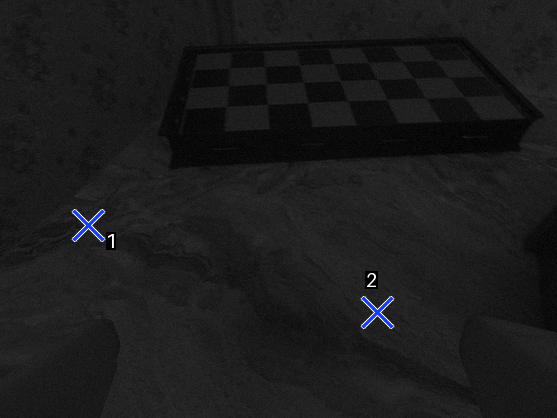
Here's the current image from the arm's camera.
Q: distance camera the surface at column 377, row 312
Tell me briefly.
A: Around 9.3 in.
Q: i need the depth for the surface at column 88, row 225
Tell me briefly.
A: Maybe 11.5 in.
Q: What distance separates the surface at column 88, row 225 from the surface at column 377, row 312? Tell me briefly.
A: 9.7 in or so.
